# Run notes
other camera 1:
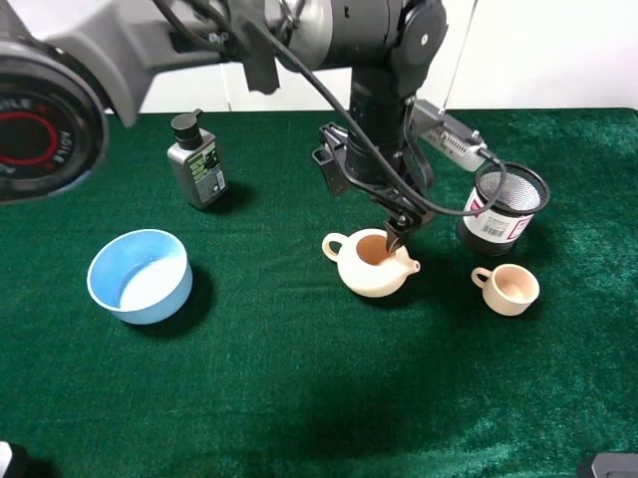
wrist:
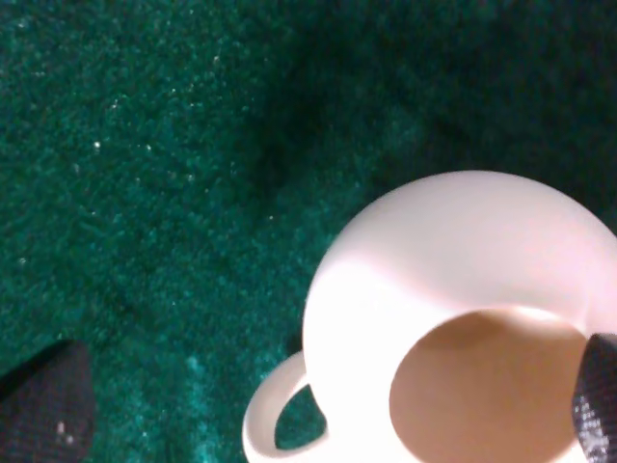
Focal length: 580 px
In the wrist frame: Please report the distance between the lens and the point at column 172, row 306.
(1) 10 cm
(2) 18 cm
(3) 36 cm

2

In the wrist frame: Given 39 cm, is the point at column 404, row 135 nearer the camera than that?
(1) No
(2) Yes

2

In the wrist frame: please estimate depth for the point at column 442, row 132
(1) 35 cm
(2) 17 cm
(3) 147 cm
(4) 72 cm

2

